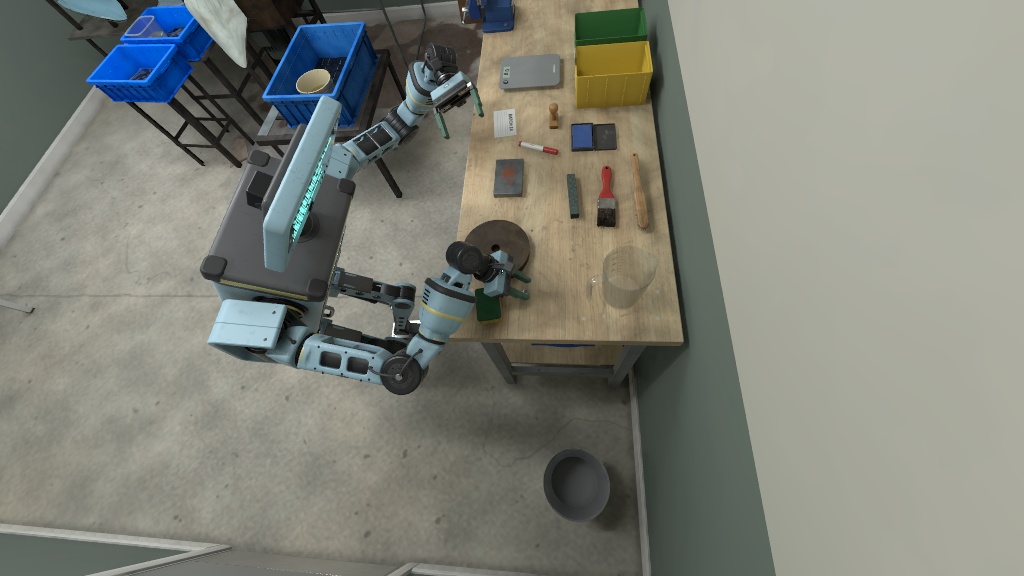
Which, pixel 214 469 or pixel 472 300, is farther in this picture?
pixel 214 469

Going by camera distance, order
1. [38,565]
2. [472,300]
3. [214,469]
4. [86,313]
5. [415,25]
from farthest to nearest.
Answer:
[415,25], [86,313], [214,469], [38,565], [472,300]

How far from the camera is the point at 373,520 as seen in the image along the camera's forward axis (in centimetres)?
167.1

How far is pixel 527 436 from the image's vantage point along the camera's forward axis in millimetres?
1740

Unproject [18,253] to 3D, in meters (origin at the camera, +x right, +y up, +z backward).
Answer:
(-3.305, 0.231, -2.594)

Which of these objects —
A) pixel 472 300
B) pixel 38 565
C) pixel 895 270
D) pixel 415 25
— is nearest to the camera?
pixel 895 270

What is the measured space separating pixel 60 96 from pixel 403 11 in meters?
2.68

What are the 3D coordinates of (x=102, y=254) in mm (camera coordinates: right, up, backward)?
(-2645, 216, -2502)

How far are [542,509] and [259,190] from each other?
1533 millimetres

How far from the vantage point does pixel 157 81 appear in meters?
2.10

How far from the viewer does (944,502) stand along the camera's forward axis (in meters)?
0.33

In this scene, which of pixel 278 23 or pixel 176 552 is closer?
pixel 176 552

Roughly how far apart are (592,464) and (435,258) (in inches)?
51.92

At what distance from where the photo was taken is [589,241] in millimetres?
1115

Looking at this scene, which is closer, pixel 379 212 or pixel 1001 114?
pixel 1001 114

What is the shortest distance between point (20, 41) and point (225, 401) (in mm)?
3146

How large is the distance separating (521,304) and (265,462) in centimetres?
161.6

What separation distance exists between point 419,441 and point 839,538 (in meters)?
1.61

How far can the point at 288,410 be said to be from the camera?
75.62 inches

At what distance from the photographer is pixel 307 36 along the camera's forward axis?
210.2cm

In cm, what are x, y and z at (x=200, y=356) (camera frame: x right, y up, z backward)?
(-169.3, -37.2, -210.6)

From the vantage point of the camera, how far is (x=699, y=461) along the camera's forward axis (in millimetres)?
911

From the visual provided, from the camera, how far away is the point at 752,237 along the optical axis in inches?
25.86
